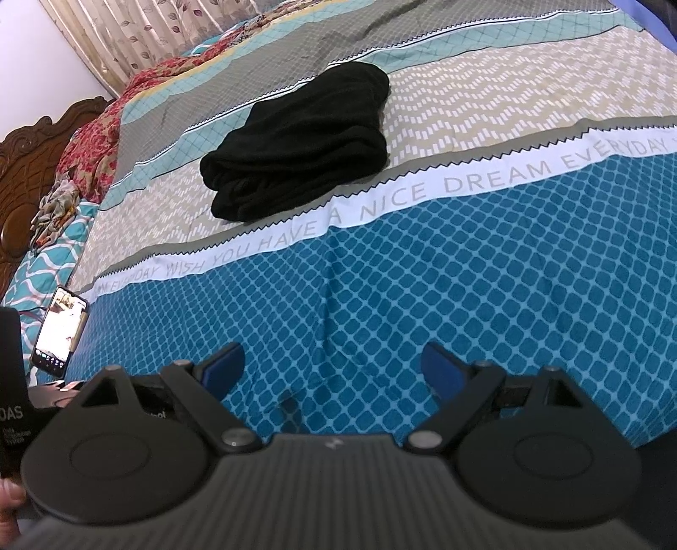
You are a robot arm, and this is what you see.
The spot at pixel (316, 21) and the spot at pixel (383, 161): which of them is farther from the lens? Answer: The spot at pixel (316, 21).
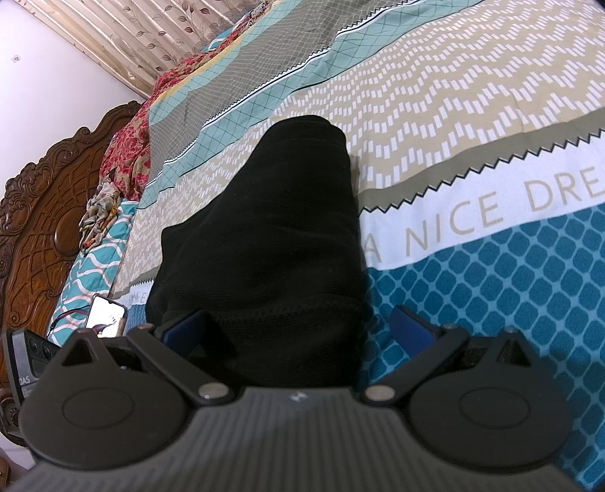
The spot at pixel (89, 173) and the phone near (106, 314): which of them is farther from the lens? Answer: The spot at pixel (89, 173).
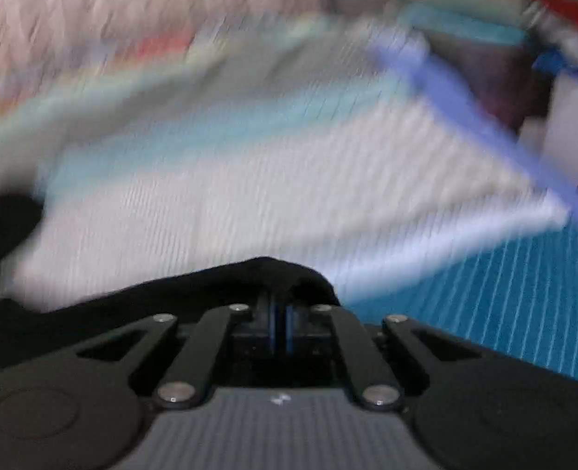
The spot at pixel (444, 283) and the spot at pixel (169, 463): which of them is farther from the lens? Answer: The spot at pixel (444, 283).
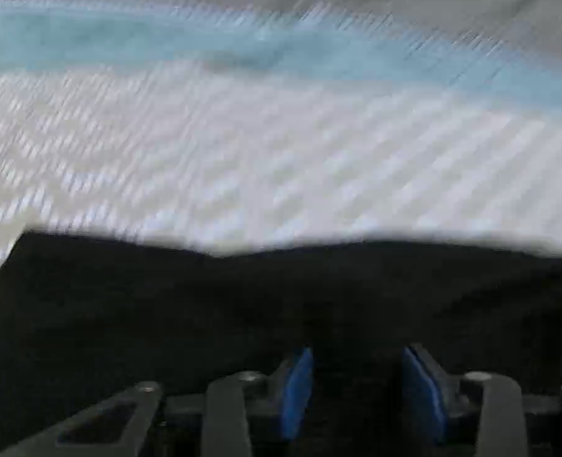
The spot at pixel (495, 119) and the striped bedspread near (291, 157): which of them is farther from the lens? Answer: The spot at pixel (495, 119).
